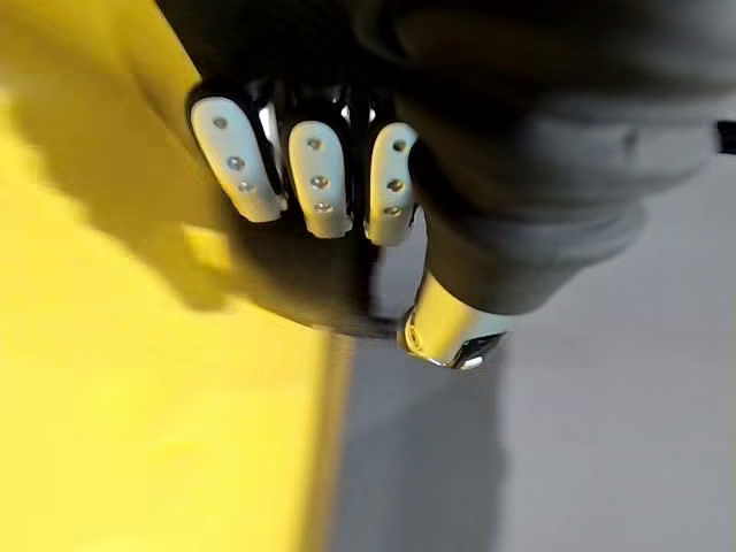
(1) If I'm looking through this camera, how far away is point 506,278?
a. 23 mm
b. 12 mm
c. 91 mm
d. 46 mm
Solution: c
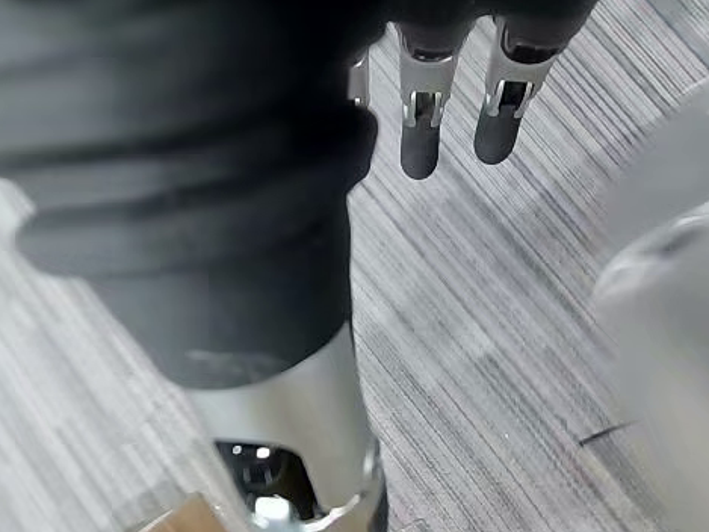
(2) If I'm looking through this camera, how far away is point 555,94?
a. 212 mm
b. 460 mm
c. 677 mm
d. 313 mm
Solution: b
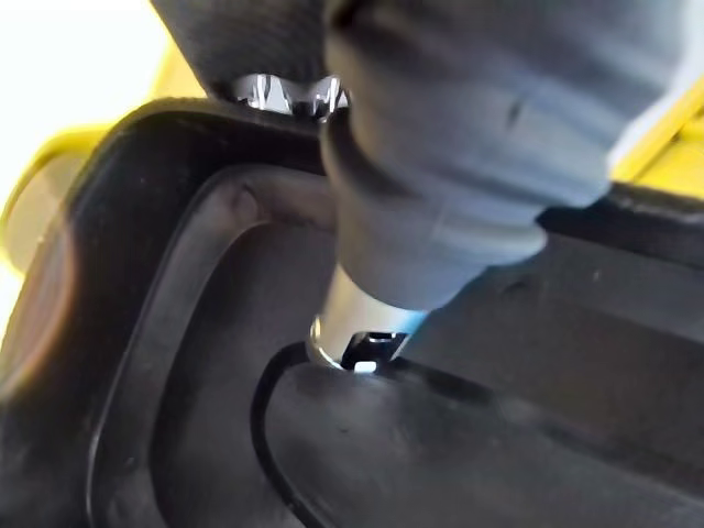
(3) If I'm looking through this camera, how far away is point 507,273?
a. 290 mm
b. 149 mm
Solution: b
